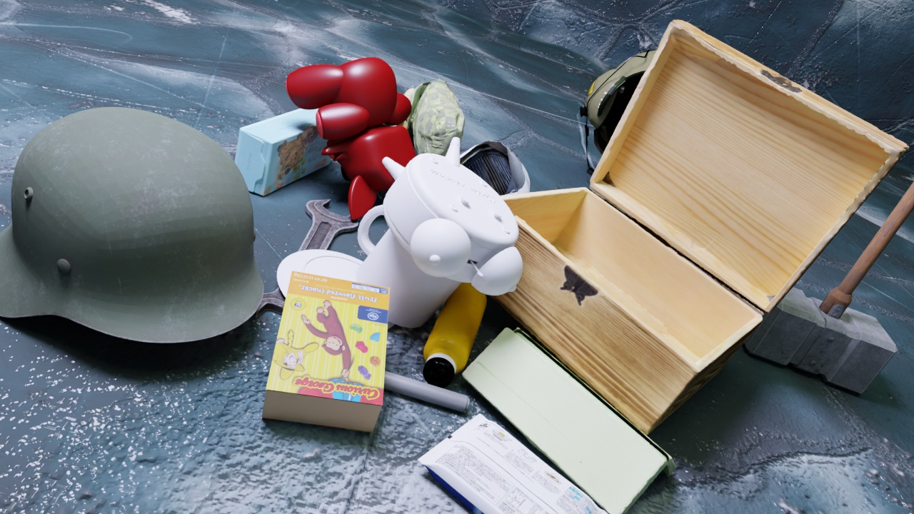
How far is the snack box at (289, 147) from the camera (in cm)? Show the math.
Edges: (239, 170), (326, 141)
True size: about 12.2 cm
Size in pixels = sqrt((326 - 239)^2 + (170 - 141)^2) = 92 px
Focal length: about 660 px
Distance = focal length * true size / size in pixels = 660 * 12.2 / 92 = 87.5 cm
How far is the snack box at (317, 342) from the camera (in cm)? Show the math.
Edges: (339, 279), (320, 425)
True size: about 12.4 cm
Size in pixels = sqrt((339 - 320)^2 + (425 - 279)^2) = 147 px
Distance = focal length * true size / size in pixels = 660 * 12.4 / 147 = 55.7 cm
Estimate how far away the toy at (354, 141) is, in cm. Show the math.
Edges: (298, 68), (370, 209)
True size: about 20.6 cm
Size in pixels = sqrt((370 - 298)^2 + (209 - 68)^2) = 158 px
Distance = focal length * true size / size in pixels = 660 * 20.6 / 158 = 86.1 cm
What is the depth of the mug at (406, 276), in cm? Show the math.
Edges: (359, 224), (440, 307)
True size: about 11.9 cm
Size in pixels = sqrt((440 - 359)^2 + (307 - 224)^2) = 116 px
Distance = focal length * true size / size in pixels = 660 * 11.9 / 116 = 67.7 cm
